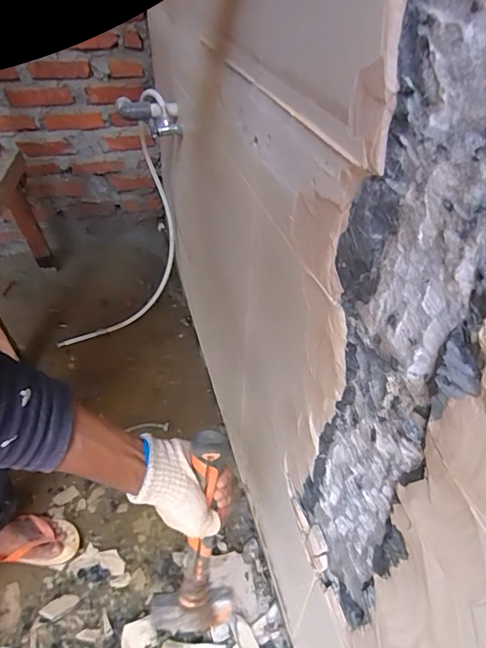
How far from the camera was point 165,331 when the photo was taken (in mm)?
1382

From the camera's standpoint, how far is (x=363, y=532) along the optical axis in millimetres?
456

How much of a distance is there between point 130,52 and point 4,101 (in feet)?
1.326

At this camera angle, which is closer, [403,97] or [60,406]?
[403,97]

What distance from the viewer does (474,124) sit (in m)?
0.231

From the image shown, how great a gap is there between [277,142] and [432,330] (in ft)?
0.883

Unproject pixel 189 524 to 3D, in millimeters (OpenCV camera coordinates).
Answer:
(-55, 207, 460)

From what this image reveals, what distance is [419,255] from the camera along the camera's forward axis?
0.298 m

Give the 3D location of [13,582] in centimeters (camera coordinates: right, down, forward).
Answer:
(-43.8, 49.4, 85.1)

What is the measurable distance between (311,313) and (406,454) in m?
0.159

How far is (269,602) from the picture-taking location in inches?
32.49

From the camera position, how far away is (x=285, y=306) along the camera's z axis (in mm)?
524

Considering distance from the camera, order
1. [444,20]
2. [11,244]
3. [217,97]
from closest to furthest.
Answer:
[444,20] → [217,97] → [11,244]

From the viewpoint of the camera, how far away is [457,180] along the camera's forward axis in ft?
0.814

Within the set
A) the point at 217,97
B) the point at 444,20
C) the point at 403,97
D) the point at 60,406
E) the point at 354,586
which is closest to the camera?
the point at 444,20

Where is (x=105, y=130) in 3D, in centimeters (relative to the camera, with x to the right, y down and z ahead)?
(-45.3, -63.9, 147.1)

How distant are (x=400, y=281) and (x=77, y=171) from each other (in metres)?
1.474

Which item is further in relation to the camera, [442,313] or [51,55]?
[51,55]

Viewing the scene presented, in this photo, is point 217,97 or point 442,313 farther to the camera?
point 217,97

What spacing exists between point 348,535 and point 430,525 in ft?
0.690

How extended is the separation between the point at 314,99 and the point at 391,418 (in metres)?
0.266

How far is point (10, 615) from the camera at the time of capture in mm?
810

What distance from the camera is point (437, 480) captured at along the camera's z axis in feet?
0.953
